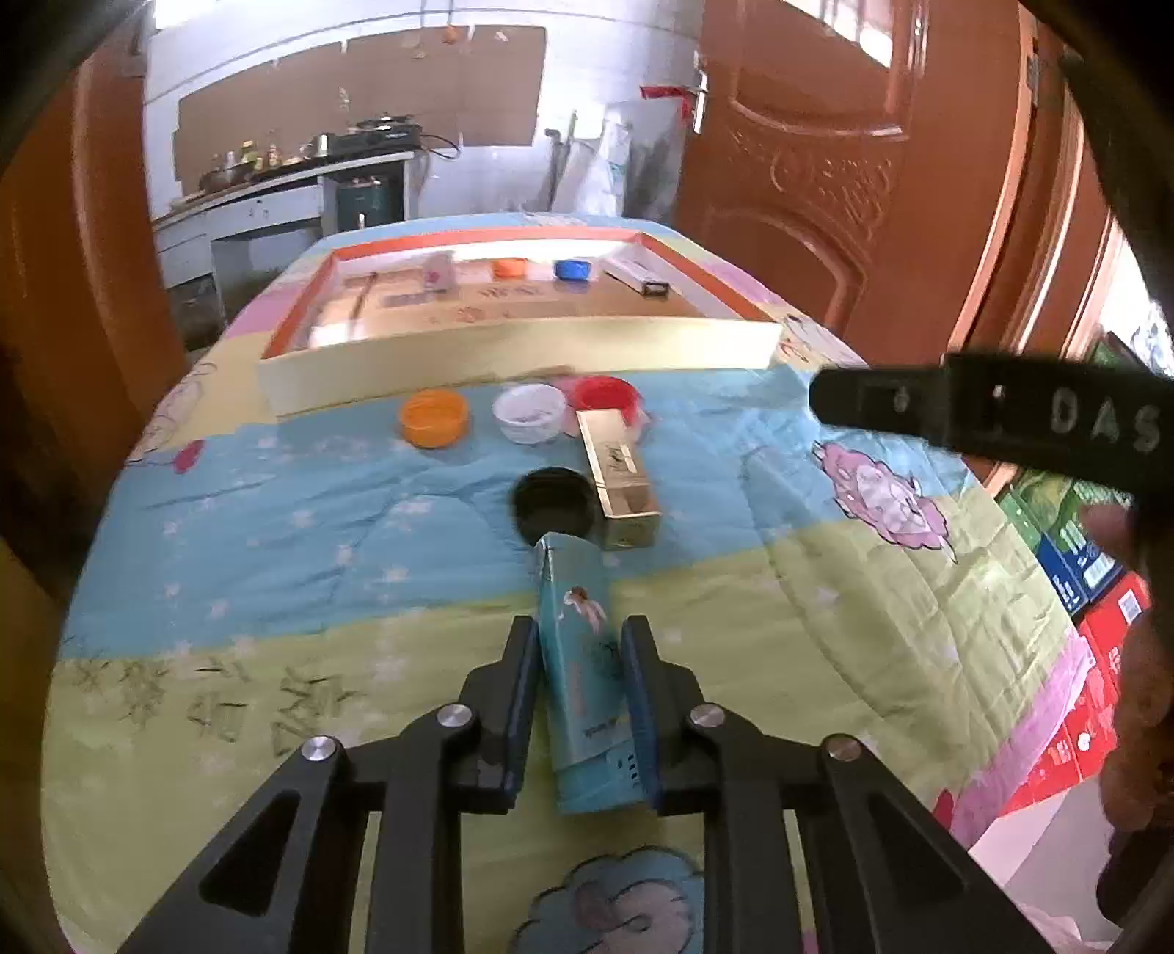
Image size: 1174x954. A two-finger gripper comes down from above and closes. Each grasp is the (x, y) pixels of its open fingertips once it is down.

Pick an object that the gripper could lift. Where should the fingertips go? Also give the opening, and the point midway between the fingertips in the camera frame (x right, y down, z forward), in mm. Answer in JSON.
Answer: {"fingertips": [[386, 450], [480, 400]], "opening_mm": 52, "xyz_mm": [-66, -40, 190]}

